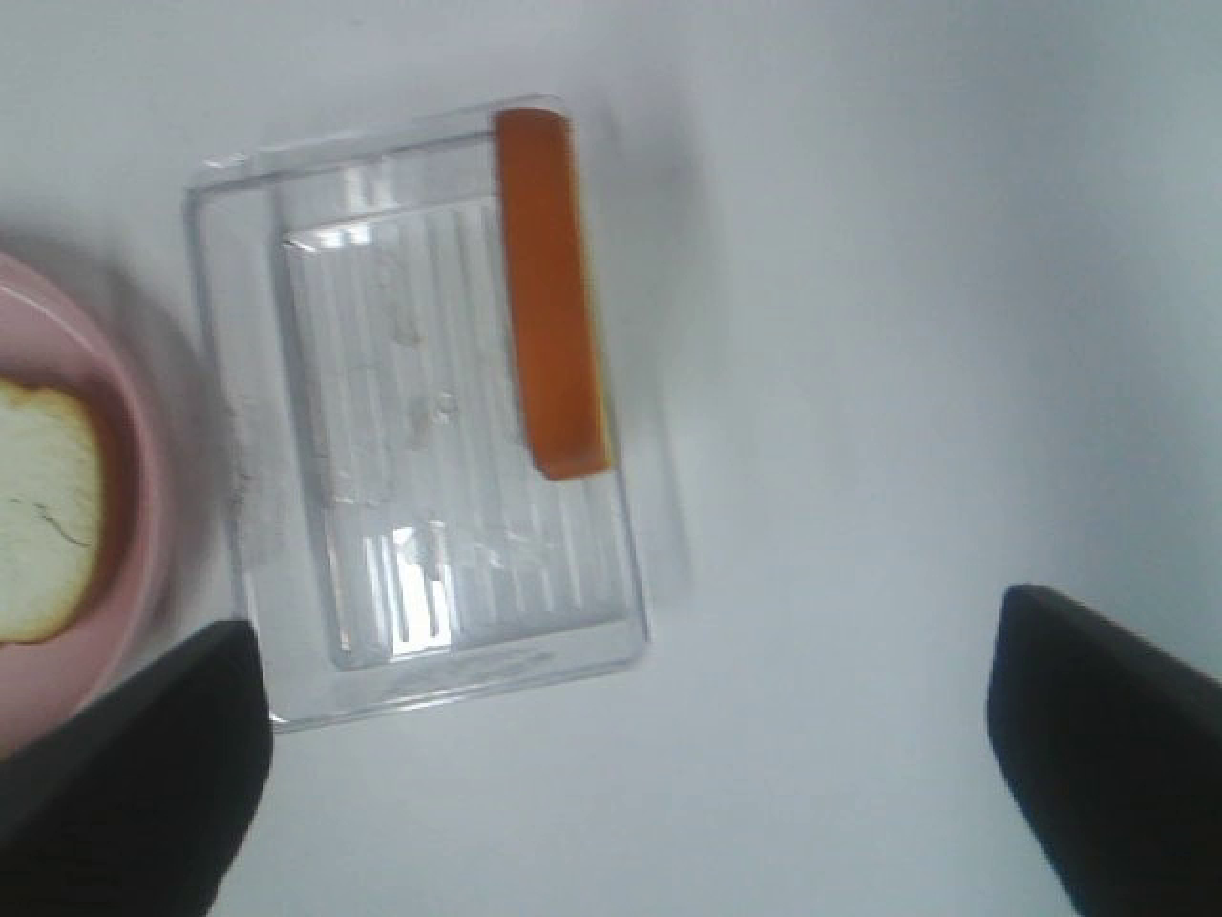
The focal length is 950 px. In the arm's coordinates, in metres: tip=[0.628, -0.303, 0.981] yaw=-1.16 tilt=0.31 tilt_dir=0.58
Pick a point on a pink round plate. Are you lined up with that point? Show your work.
Pink round plate: at (52, 344)
Spot straight below the gripper: (630, 467)
Gap right in the picture ≈ -0.219 m
Gap up in the picture ≈ 0.045 m
Picture right, in the arm's axes = (cos(yaw), sin(yaw)) = (cos(-1.16), sin(-1.16)) = (0.399, -0.917)
Picture up, in the arm's axes = (-sin(yaw), cos(yaw)) = (0.917, 0.399)
Move = gap right * picture right + gap up * picture up = -0.219 * (0.399, -0.917) + 0.045 * (0.917, 0.399) = (-0.046, 0.219) m
Goal = tip + move = (0.628, -0.303) + (-0.046, 0.219) = (0.582, -0.084) m
Length of the move = sqrt((-0.046)^2 + 0.219^2) = 0.224 m
Lined up (within 0.02 m)? 0.224 >= 0.02, so no
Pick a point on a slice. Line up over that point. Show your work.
Slice: at (52, 478)
Spot straight below the gripper: (630, 467)
Gap right in the picture ≈ -0.208 m
Gap up in the picture ≈ -0.003 m
Picture right, in the arm's axes = (cos(yaw), sin(yaw)) = (cos(-1.16), sin(-1.16)) = (0.399, -0.917)
Picture up, in the arm's axes = (-sin(yaw), cos(yaw)) = (0.917, 0.399)
Move = gap right * picture right + gap up * picture up = -0.208 * (0.399, -0.917) + (-0.003) * (0.917, 0.399) = (-0.086, 0.190) m
Goal = tip + move = (0.628, -0.303) + (-0.086, 0.190) = (0.542, -0.113) m
Length of the move = sqrt((-0.086)^2 + 0.190^2) = 0.209 m
Lined up before the move (within 0.02 m)? 0.209 >= 0.02, so no
